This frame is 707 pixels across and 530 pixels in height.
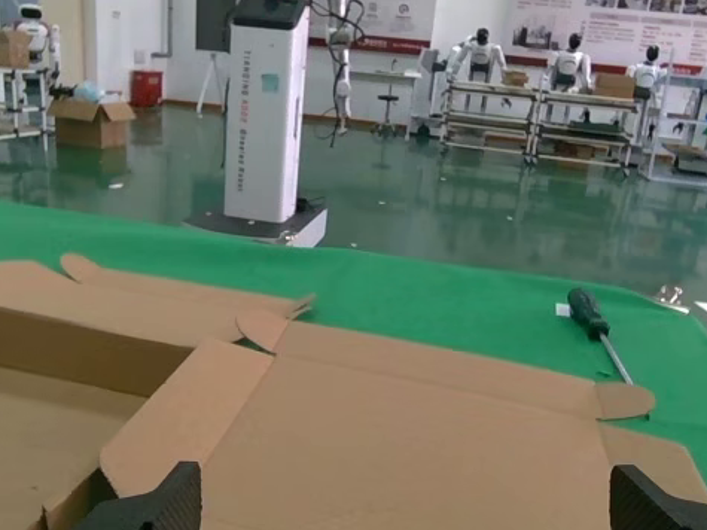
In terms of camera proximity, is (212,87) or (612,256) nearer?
(612,256)

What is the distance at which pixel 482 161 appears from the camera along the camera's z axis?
5.707 metres

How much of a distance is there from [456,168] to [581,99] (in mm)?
1643

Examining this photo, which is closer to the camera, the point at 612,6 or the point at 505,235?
the point at 505,235

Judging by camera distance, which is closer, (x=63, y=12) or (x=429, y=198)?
(x=429, y=198)

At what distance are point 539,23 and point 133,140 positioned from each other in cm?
436.8

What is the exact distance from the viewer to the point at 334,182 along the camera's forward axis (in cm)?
450.7

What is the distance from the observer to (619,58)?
6034mm

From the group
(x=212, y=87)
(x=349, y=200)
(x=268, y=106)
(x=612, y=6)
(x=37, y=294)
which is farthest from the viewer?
(x=212, y=87)

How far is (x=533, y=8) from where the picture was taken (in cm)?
607.0

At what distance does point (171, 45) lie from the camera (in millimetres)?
7057

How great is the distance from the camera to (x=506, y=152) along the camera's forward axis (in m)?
6.200

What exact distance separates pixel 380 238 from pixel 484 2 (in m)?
4.041

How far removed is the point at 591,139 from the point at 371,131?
2389mm

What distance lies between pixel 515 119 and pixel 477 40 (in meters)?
0.938

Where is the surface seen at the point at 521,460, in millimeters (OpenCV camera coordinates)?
(100, 117, 352)

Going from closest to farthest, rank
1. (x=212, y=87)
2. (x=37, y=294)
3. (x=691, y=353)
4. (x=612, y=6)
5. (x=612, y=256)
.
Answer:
(x=37, y=294) → (x=691, y=353) → (x=612, y=256) → (x=612, y=6) → (x=212, y=87)

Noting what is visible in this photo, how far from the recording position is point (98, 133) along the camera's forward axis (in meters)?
5.137

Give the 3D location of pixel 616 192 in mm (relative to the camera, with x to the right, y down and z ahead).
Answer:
(2287, -628, 4993)

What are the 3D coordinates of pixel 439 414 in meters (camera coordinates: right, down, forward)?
(0.056, 0.097, 0.384)

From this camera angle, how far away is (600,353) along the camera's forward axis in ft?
1.957

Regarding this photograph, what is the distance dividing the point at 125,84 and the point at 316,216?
500.4 cm

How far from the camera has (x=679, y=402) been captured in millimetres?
521
